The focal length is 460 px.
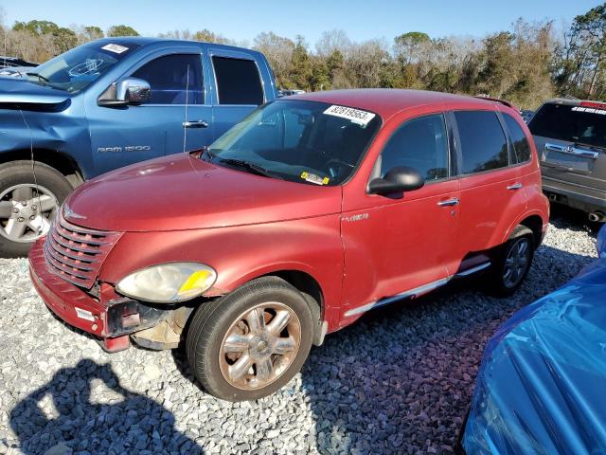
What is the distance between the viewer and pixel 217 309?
2463mm

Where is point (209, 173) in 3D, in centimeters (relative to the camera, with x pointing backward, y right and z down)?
(-310, -62, -36)

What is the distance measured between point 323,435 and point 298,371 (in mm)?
426

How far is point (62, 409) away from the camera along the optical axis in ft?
8.52

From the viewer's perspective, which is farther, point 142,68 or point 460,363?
point 142,68

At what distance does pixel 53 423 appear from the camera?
2496 millimetres

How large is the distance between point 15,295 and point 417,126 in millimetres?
3307

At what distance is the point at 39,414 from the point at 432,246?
274 centimetres

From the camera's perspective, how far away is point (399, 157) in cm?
325

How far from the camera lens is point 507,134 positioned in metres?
4.20

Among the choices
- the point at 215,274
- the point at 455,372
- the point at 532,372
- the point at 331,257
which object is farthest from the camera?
the point at 455,372

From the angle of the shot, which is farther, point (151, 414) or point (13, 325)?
point (13, 325)

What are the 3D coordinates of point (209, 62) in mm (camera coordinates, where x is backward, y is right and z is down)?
(-5160, -1038, -1838)

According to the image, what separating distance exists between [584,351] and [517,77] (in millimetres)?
30449

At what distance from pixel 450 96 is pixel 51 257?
3250 mm

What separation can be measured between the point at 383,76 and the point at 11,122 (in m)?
29.1

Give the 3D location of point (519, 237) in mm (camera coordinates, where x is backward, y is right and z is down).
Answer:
(-4340, 2024, 93)

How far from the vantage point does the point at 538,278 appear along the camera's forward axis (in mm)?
5191

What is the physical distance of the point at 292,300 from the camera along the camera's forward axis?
2.68 m

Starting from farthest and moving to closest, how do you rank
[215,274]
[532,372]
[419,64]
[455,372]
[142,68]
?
[419,64] → [142,68] → [455,372] → [215,274] → [532,372]

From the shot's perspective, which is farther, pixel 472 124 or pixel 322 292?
pixel 472 124

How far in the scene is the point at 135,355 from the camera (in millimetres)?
3051

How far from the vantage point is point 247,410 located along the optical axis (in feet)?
8.97
